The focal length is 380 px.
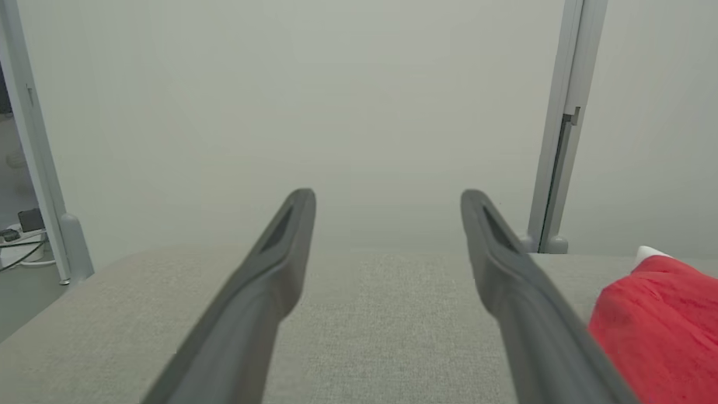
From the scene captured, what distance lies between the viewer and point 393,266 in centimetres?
44.0

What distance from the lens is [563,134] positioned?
2.148 ft

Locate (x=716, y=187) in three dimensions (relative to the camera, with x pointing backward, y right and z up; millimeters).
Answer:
(-638, 677, 24)

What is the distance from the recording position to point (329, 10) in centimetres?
62.0

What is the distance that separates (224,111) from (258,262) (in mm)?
698

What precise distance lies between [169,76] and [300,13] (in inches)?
10.70

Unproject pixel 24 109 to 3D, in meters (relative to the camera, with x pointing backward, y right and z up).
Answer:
(-0.785, -0.662, 0.185)

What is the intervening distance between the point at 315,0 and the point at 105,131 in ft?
1.598

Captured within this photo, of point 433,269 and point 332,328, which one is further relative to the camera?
point 433,269

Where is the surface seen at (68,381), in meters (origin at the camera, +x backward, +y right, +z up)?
(-0.311, -0.219, -0.136)

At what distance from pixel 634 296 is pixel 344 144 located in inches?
20.96

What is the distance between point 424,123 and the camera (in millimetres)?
671

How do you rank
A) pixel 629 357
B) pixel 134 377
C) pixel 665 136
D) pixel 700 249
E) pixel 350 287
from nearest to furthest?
pixel 629 357, pixel 134 377, pixel 350 287, pixel 665 136, pixel 700 249

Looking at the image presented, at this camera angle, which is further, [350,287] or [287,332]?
[350,287]

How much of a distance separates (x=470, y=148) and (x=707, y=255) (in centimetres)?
54.4

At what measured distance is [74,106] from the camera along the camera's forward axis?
75.9 centimetres

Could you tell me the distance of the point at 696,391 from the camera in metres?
0.207

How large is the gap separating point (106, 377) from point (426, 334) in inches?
9.86

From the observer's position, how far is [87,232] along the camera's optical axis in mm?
880

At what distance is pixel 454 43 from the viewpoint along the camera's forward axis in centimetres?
61.0

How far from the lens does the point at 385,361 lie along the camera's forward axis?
0.304 meters

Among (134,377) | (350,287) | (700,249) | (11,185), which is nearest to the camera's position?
(134,377)

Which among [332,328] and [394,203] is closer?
[332,328]
